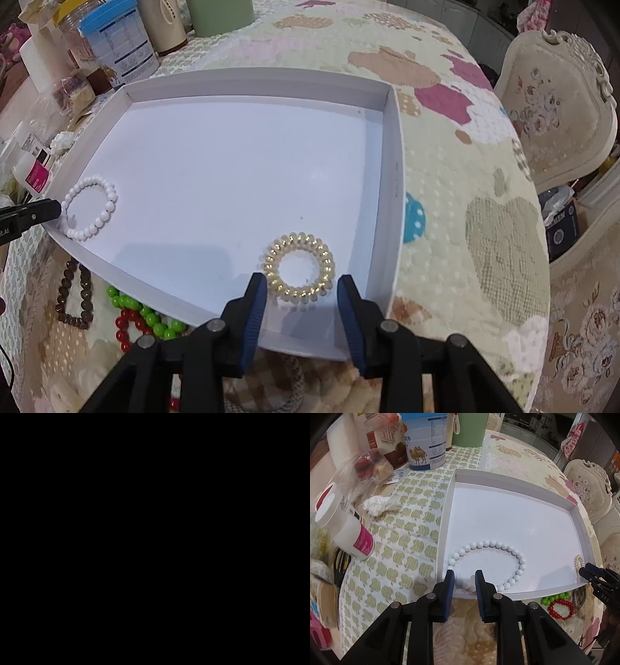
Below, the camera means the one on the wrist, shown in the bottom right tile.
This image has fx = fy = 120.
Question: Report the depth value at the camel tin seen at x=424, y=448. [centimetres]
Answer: Maybe 18.0 centimetres.

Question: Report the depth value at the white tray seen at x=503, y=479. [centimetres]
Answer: Maybe 20.1 centimetres.

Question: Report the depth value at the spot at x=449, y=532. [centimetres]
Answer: Maybe 17.1 centimetres.

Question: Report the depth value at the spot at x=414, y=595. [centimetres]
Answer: Maybe 13.2 centimetres.

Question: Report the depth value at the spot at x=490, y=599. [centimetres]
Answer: Maybe 7.7 centimetres.

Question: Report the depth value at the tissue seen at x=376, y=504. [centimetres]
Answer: Maybe 15.0 centimetres.

